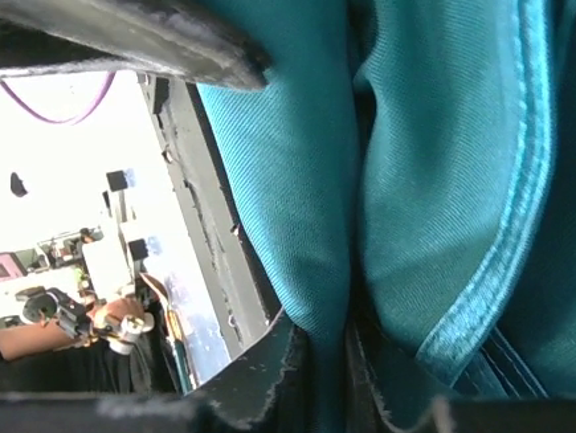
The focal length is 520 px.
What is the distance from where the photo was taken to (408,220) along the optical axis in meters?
0.098

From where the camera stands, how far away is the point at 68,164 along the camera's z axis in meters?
2.808

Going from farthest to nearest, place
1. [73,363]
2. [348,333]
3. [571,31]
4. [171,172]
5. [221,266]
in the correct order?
1. [73,363]
2. [171,172]
3. [221,266]
4. [348,333]
5. [571,31]

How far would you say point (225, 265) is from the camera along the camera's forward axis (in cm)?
31.1

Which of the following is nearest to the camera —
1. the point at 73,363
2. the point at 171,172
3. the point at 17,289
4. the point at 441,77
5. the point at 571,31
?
the point at 571,31

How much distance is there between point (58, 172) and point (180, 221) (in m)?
2.661

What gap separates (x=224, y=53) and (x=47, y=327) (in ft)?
3.845

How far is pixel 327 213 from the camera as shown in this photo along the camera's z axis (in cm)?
10.4

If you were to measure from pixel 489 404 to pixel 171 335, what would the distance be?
2.160 ft

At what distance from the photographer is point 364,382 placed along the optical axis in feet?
0.271

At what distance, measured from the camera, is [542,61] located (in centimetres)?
6.8

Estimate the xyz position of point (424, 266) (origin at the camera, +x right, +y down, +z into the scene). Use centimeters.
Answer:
(2.6, 1.0, 9.7)

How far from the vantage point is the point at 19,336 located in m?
1.111

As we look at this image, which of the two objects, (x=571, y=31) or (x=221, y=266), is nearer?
(x=571, y=31)

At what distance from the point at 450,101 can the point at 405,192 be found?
19 millimetres

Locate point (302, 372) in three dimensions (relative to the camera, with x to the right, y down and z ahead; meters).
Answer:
(0.003, 0.029, 0.097)

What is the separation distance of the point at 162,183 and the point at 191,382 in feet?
1.056

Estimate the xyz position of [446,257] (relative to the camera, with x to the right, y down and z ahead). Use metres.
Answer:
(0.029, 0.007, 0.092)

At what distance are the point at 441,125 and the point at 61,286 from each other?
3.396ft

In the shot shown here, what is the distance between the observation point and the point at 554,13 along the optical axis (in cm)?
6.6

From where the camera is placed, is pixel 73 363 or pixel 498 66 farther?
pixel 73 363

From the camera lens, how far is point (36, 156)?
280.6 centimetres

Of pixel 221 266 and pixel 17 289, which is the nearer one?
pixel 221 266
